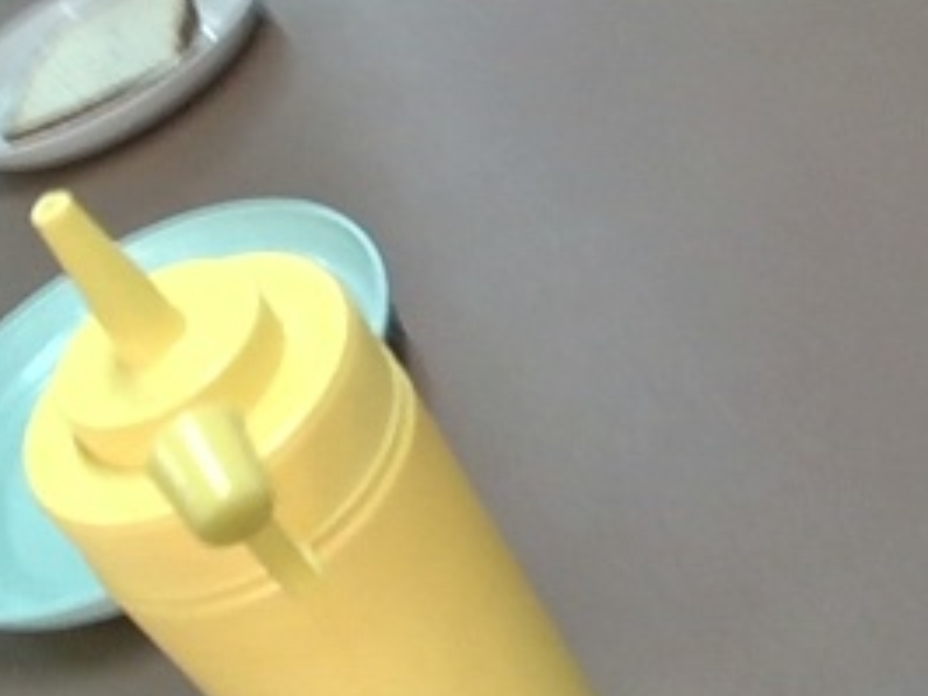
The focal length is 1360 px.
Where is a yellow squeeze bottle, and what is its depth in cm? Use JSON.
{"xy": [236, 456], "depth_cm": 20.4}
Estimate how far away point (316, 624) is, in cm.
22.6
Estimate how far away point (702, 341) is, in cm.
43.3
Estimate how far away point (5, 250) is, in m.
0.653
